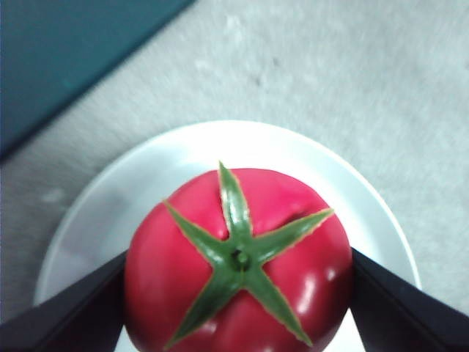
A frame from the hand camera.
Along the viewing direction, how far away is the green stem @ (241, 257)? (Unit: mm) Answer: 100mm
